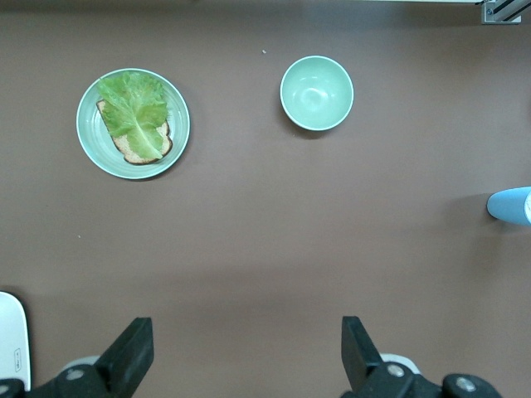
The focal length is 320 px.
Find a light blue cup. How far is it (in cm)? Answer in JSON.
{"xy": [509, 205], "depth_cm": 60.6}
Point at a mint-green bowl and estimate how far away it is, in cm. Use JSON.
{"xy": [316, 86], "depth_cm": 60.7}
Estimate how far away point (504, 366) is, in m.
0.677
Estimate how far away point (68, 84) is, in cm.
58.9
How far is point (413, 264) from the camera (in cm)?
65.5
